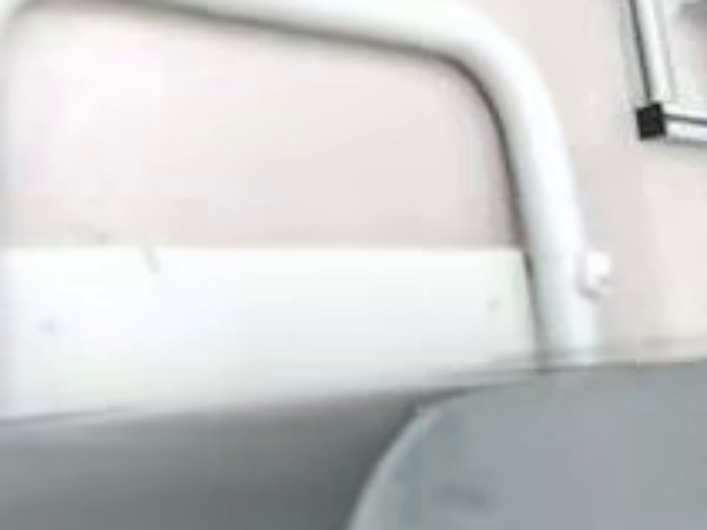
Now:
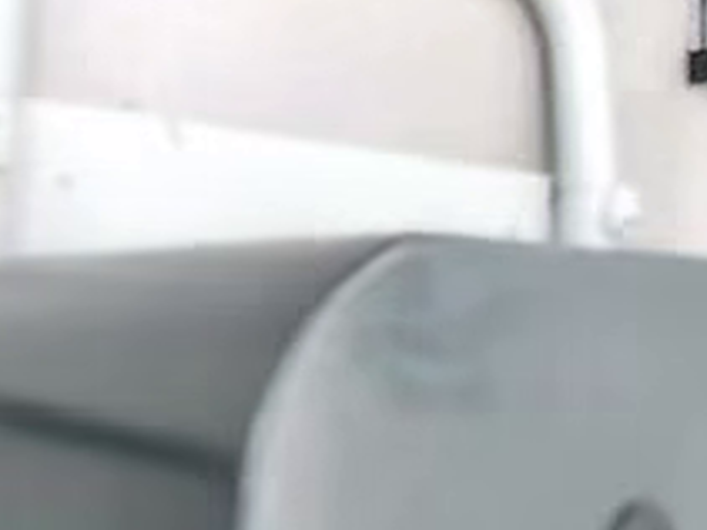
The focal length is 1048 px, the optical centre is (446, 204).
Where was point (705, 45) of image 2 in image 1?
[650, 100]
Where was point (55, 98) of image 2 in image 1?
[30, 245]
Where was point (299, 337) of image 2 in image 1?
[354, 514]
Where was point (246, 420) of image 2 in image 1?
out of view
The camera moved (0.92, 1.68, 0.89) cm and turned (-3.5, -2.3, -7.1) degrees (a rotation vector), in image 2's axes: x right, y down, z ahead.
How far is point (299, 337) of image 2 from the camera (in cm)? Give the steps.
In image 1: (354, 514)
Lens distortion: small
Without the rotation = (354, 514) rotated by (3.5, 2.3, 7.1) degrees = (364, 434)
Disparity in y = 434 − 337 = 97 px
Pixels from centre = 434 − 204 = 230 px
Depth = (focal length × move down − pixels from centre × move ahead) ÷ disparity = (1048 × 1.68 − 230 × 0.89) ÷ 97 = (1760.64 − 204.7) ÷ 97 = 1555.94 ÷ 97 = 16.0 cm
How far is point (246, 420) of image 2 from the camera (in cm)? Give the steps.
In image 1: out of view, so can't triangulate
Depth ≈ 15.7 cm
